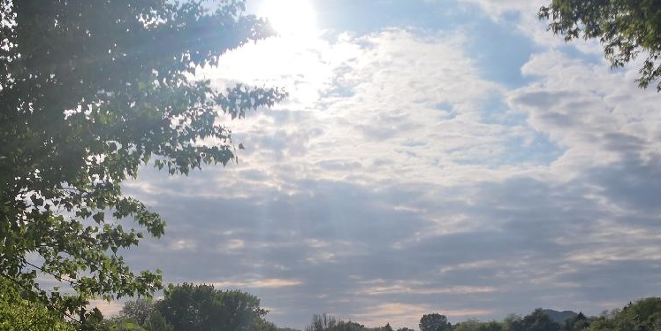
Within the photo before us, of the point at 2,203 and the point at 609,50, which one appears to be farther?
the point at 609,50

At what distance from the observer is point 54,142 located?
28.6ft

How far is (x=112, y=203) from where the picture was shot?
10.4 metres

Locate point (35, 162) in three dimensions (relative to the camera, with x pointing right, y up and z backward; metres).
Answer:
(-3.75, 0.04, -8.46)

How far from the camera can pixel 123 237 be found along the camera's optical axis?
10.4m

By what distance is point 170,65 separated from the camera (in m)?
9.62

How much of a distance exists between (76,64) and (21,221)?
93.0 inches

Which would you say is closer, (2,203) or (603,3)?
(2,203)

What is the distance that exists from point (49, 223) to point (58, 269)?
2127 mm

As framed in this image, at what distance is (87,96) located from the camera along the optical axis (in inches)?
353

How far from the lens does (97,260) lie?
413 inches

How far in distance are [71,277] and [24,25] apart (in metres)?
4.24

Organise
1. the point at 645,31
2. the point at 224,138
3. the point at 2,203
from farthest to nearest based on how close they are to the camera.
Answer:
1. the point at 645,31
2. the point at 224,138
3. the point at 2,203

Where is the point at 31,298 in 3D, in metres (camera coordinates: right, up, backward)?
(-4.34, -1.93, -9.55)

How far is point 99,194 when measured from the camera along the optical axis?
32.4 feet

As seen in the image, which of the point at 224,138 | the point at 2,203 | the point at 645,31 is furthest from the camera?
the point at 645,31

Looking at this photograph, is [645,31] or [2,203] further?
[645,31]

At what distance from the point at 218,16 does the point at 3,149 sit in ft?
11.8

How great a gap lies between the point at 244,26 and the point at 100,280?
456cm

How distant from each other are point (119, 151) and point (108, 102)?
74 centimetres

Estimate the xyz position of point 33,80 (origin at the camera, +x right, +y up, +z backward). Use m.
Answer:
(-3.92, 1.12, -8.80)

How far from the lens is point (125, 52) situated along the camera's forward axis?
932cm

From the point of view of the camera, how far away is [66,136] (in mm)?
8732
